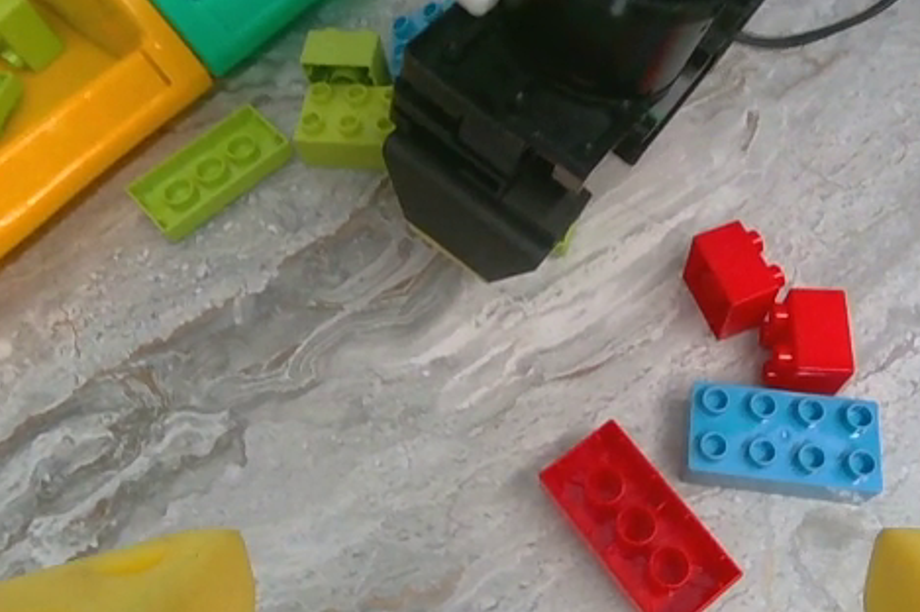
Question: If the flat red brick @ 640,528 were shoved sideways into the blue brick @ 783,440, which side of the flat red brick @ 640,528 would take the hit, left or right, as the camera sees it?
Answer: right

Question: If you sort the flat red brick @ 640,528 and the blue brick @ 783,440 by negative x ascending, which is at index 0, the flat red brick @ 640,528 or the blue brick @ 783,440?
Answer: the blue brick

